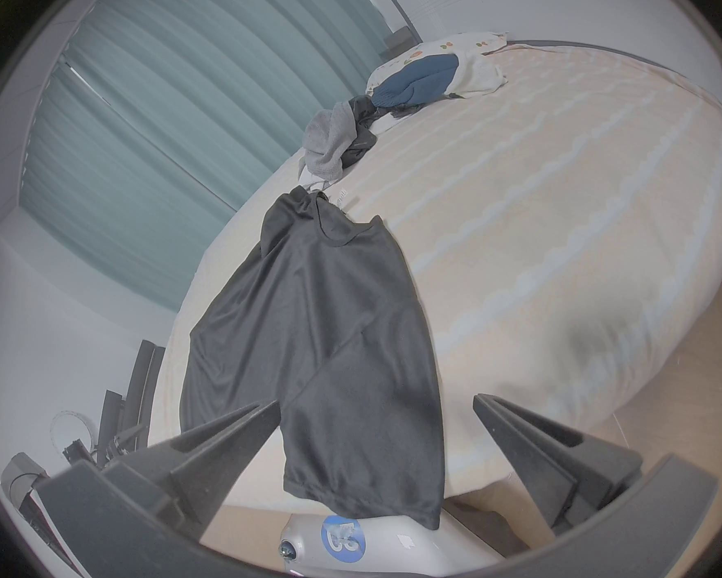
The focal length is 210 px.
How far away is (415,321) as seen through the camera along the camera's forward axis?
163mm

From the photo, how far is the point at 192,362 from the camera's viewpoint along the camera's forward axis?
43.2 cm

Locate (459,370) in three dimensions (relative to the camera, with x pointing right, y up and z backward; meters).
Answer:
(0.066, -0.055, -0.129)

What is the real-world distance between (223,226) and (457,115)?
1.850m

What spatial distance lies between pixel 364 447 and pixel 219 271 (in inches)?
30.48

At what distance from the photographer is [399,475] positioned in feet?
0.368

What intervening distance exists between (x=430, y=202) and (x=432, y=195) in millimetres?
13

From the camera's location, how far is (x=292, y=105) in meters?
1.112

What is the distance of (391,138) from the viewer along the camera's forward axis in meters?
0.387

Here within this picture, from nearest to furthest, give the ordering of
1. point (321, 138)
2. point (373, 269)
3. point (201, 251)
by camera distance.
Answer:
point (373, 269) → point (321, 138) → point (201, 251)

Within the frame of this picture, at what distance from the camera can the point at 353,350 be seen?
18.3cm

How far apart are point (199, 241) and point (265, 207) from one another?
4.533 feet

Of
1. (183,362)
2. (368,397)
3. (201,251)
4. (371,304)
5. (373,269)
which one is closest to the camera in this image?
(368,397)

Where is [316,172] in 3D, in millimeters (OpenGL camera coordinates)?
(-93, 240, -405)

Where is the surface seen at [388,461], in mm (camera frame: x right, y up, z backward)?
(18, -119, -120)

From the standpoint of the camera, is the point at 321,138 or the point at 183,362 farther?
the point at 183,362

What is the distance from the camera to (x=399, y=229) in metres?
0.233

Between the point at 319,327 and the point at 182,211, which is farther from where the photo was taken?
the point at 182,211

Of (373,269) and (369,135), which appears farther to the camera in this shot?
(369,135)

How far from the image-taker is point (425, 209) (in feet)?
0.735

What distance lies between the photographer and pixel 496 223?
0.163m

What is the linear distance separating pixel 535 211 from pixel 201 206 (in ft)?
6.531

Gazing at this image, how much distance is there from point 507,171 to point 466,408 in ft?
0.759
